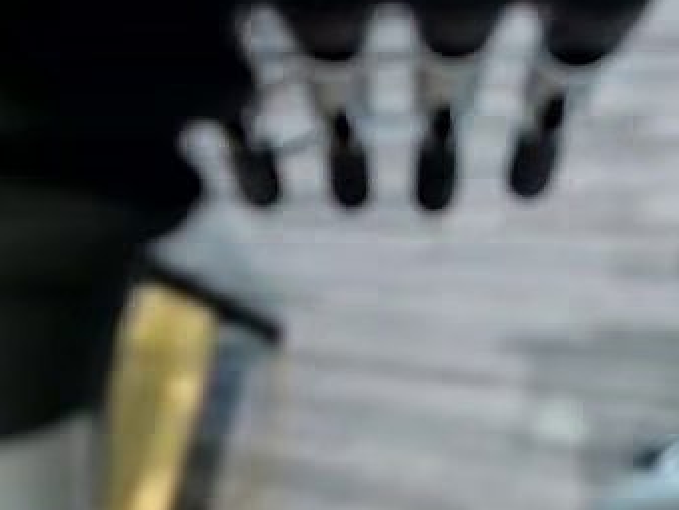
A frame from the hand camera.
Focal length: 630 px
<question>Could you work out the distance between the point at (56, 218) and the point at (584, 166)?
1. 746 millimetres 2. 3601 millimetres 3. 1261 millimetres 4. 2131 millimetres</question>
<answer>1</answer>
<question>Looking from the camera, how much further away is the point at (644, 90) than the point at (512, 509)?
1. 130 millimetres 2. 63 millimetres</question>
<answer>1</answer>
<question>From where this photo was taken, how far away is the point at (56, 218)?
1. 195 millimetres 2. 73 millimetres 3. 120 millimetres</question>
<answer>2</answer>
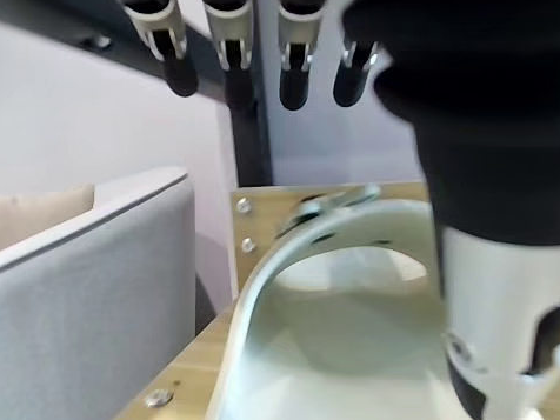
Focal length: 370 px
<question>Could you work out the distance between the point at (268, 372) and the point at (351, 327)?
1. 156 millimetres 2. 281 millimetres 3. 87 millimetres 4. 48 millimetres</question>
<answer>4</answer>
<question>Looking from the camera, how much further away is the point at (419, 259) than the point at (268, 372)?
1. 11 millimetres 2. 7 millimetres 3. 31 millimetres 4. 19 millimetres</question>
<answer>3</answer>
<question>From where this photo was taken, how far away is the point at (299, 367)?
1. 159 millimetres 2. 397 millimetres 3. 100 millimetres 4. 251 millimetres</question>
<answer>1</answer>
